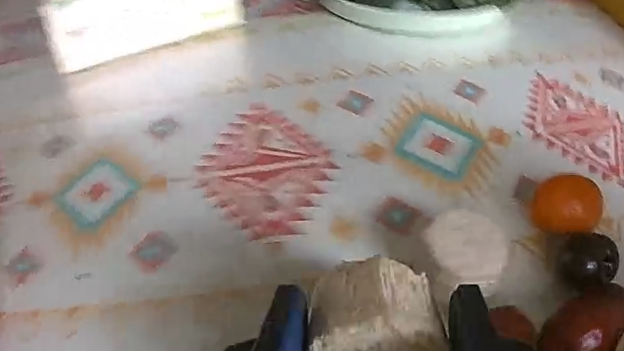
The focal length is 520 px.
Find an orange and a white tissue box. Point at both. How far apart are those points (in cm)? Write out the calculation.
Orange: pixel (566, 203), depth ≈ 21.0 cm
White tissue box: pixel (131, 13), depth ≈ 30.9 cm
Offset across the image ≈ 27.3 cm
Depth offset = 30.9 - 21.0 = 9.9 cm
Straight-line distance = √(offset across the image² + depth offset²) = √(27.3² + 9.9²) = 29.0 cm
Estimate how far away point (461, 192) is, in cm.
25.1
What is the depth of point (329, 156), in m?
0.27
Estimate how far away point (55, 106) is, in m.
0.29
